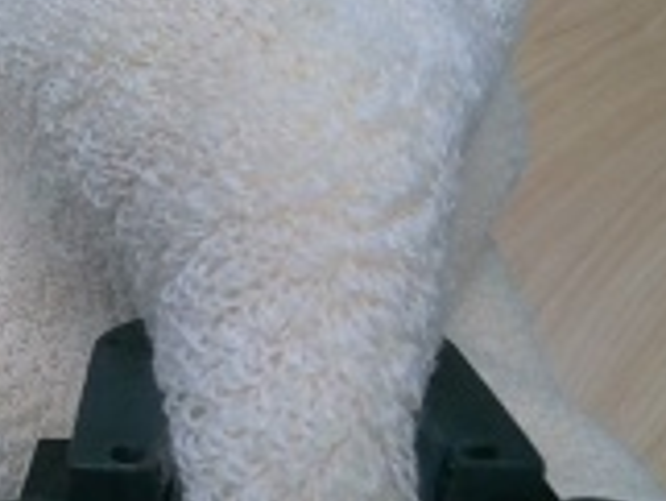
more remote of the surface at (26, 337) and the surface at (370, 432):
surface at (26, 337)
nearer of the surface at (59, 14) and the surface at (568, 354):
surface at (59, 14)
the surface at (585, 60) distance from viewpoint (mm):
521
the surface at (6, 262) depth value (mm):
106
range the surface at (370, 432) to the surface at (585, 60) (mm):
473
the surface at (150, 358) depth estimate (mm):
92
distance between the surface at (150, 358) and the surface at (59, 14) (mm):
38
